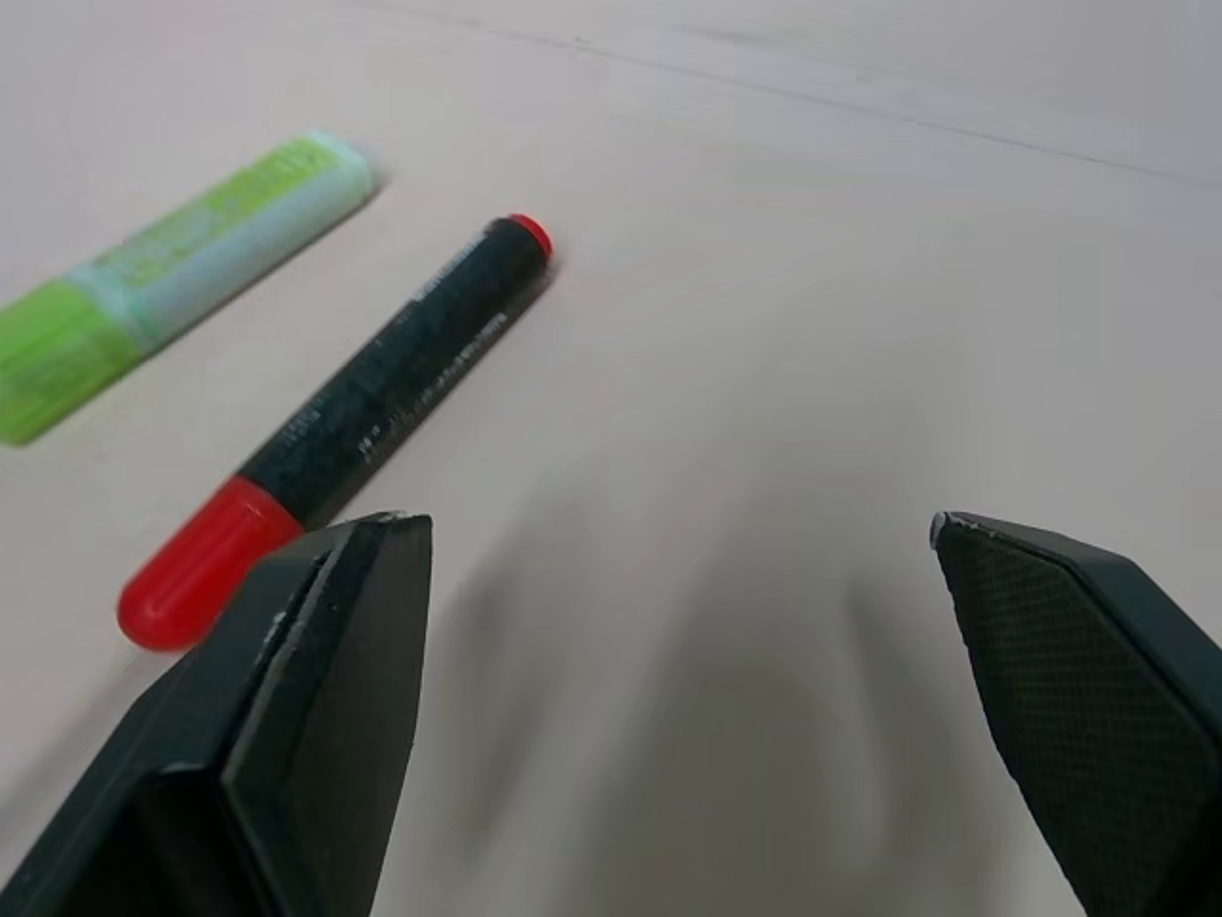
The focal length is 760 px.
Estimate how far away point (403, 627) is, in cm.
8.7
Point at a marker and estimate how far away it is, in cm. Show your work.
Position in the image: (346, 430)
Edge pixels: (136, 641), (545, 232)
Span in pixels = √((545 - 136)² + (641 - 232)²) = 578 px
Physical span ≈ 11.7 cm
Distance = focal length × physical span / span in pixels = 760 × 11.7 / 578 = 15.4 cm
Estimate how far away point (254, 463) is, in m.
0.138
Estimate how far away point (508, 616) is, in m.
0.132
